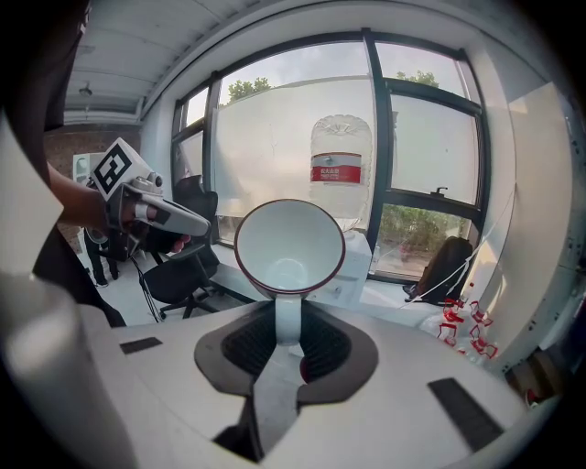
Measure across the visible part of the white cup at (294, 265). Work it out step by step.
Physical span ~ 7.5 cm
Endpoints: (254, 286), (343, 241)
Apparent span = sqrt((343 - 254)**2 + (286 - 241)**2) = 100 px
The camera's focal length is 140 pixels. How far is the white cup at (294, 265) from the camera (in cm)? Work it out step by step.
Depth = focal length * physical span / apparent span = 140 * 7.5 / 100 = 10.5 cm
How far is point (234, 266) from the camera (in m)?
1.195
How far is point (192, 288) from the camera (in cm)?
78.9
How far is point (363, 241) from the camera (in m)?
0.556
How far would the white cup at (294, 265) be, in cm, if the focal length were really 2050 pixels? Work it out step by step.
Depth = focal length * physical span / apparent span = 2050 * 7.5 / 100 = 153.8 cm
